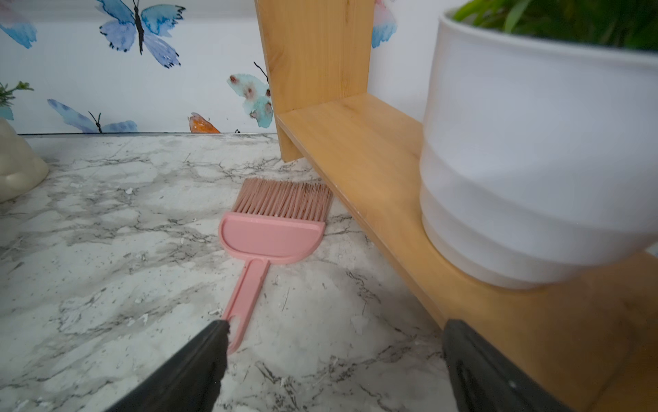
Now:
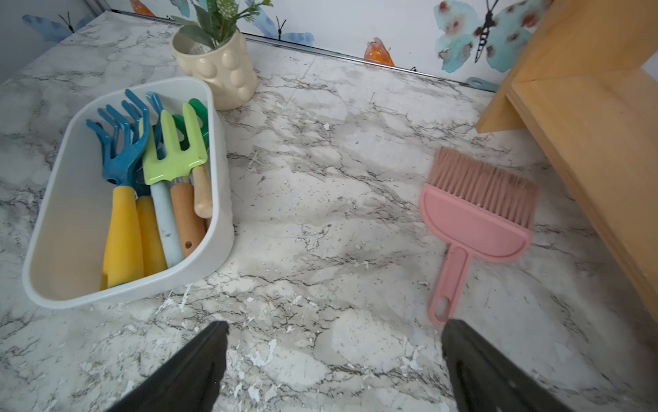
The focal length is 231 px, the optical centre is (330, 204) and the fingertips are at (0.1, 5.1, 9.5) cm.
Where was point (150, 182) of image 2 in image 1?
out of view
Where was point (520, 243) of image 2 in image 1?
[315, 236]
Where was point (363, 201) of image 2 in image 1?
[156, 250]
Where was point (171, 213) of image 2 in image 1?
out of view
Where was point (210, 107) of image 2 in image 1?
out of view
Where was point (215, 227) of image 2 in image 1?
out of view
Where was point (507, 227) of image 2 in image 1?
[302, 226]
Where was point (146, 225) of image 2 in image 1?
out of view
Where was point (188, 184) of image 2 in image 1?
out of view
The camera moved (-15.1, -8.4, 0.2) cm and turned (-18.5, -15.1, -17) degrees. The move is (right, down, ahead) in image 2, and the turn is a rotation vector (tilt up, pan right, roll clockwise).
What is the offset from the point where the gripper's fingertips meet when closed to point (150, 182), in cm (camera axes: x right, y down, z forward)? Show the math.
Same point in image 1: out of view, so can't triangulate
Depth ≈ 24.3 cm
Right of the camera = (x − centre x) × depth ÷ focal length = (150 − 330) × 24.3 ÷ 231 = -18.9 cm
Down from the camera = (y − centre y) × depth ÷ focal length = (182 − 204) × 24.3 ÷ 231 = -2.3 cm
From the fingertips = (right, down, depth) − fingertips = (-18.9, -2.3, 24.3) − (0.1, 5.1, 9.5) = (-19.0, -7.4, 14.8) cm
Is that point where the fingertips would close? no
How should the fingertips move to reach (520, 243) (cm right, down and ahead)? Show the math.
Same point in image 1: (315, 236)
Lens distortion: small
Corrected for the turn = (315, 236) rotated by (18.5, 15.1, 17) degrees = (379, 165)
Shift in x = 379 − 520 = -141 px
Pixels from centre = 379 − 330 = 49 px
Depth = (focal length × move right − pixels from centre × move ahead) ÷ shift = (231 × (-15.1) − 49 × 0.2) ÷ (-141) = (-3488.1 − 9.8) ÷ (-141) = -3497.9 ÷ (-141) = 24.8 cm
Right of the camera ≈ 20.5 cm
Down from the camera ≈ 3.9 cm
From the fingertips = (right, down, depth) − fingertips = (20.5, 3.9, 24.8) − (0.1, 5.1, 9.5) = (20.4, -1.2, 15.3) cm
Is that point where the fingertips would close? no
